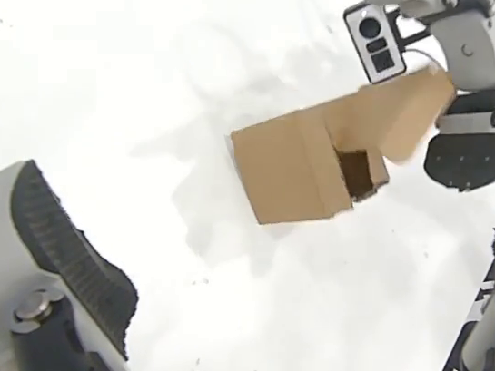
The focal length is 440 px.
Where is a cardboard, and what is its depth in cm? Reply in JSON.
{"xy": [306, 164], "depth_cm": 31.6}
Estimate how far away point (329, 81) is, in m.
0.47
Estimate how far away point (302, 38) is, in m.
0.47
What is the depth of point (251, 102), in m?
0.39
